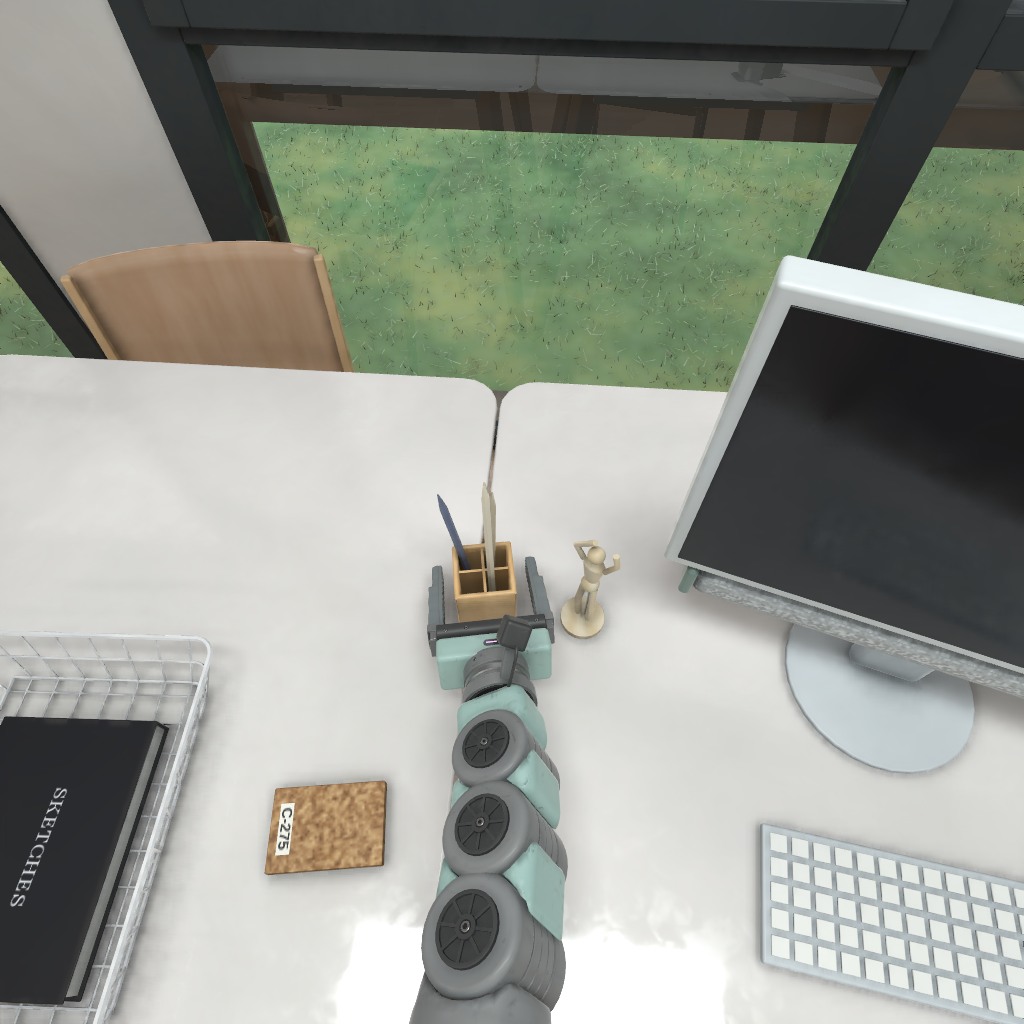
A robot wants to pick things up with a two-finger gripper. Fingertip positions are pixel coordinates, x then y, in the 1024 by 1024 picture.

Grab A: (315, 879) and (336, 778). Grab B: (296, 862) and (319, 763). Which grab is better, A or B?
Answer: A

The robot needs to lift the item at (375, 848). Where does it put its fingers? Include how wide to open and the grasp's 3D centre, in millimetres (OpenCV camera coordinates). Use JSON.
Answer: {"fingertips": [[323, 881], [332, 779]], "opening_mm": 90, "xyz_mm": [-181, 311, 615]}

